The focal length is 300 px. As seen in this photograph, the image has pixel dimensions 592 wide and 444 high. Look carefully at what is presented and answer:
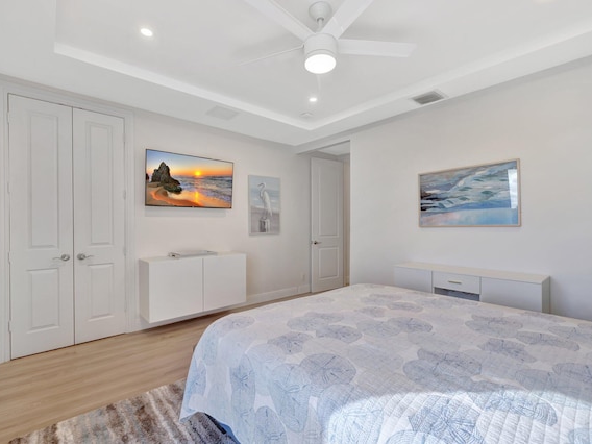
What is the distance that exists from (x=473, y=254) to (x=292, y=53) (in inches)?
96.8

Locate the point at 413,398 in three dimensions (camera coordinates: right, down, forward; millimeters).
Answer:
(376, 568, 961)

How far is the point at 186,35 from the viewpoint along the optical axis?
2105 millimetres

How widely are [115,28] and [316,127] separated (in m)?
2.40

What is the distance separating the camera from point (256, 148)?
433cm

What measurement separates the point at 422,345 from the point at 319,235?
12.1ft

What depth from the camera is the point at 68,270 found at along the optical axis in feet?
9.33

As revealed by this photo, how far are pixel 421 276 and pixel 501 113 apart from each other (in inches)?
65.8

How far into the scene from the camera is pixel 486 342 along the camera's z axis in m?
1.42

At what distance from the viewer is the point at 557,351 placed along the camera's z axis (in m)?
1.31

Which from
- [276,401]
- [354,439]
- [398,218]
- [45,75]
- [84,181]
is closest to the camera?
[354,439]

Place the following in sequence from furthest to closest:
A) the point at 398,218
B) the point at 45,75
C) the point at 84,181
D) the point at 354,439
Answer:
the point at 398,218 → the point at 84,181 → the point at 45,75 → the point at 354,439

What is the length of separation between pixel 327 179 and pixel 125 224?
3.24 m

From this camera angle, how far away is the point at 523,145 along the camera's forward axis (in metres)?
2.61

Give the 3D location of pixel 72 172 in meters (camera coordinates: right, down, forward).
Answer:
(-2.19, -0.48, 2.87)

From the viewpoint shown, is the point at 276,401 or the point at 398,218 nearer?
the point at 276,401

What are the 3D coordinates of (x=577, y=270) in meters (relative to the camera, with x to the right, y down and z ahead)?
(2.20, 0.38, 2.36)

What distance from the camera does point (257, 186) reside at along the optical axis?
434 centimetres

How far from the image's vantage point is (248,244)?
168 inches

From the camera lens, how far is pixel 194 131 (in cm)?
369

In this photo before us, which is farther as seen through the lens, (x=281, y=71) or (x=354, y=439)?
(x=281, y=71)

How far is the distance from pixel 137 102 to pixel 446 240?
137 inches

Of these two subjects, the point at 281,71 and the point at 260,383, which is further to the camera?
the point at 281,71
